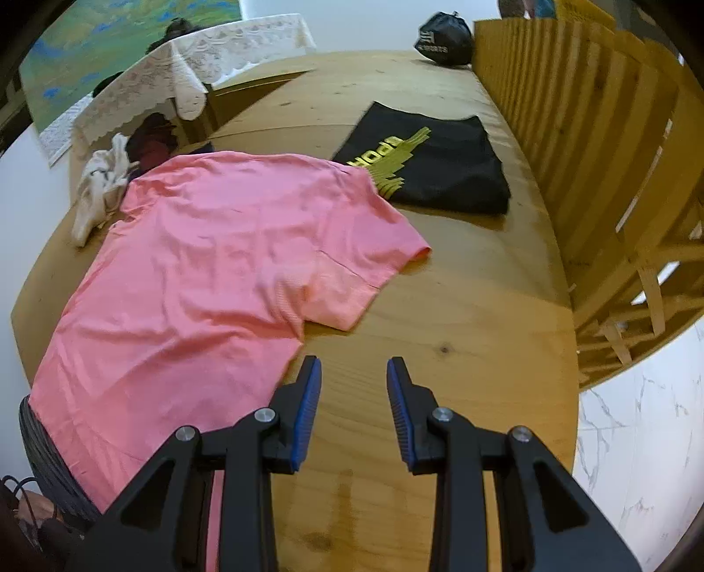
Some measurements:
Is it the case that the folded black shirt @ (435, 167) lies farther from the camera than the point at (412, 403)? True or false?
true
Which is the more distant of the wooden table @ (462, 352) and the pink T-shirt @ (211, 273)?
the pink T-shirt
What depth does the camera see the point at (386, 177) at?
around 12.8 inches
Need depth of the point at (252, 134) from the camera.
around 19.5 inches
